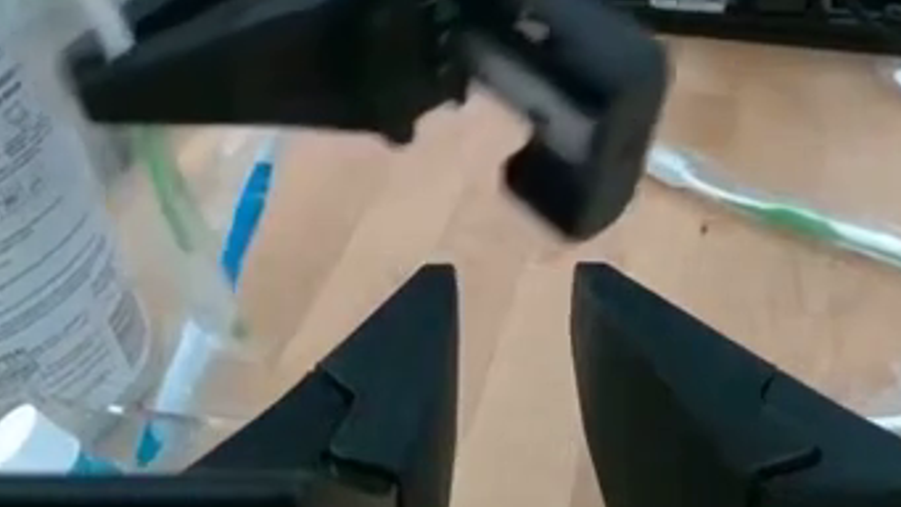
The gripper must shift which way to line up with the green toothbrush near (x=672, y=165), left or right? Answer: Right.
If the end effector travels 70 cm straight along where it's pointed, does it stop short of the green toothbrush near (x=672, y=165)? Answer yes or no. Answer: No.
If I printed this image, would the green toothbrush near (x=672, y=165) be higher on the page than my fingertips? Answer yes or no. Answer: Yes.
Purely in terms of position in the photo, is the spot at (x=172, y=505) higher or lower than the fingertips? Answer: Lower.
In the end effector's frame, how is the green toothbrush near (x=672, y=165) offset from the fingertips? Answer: Right 12.1 cm; down 11.5 cm; forward 33.8 cm.
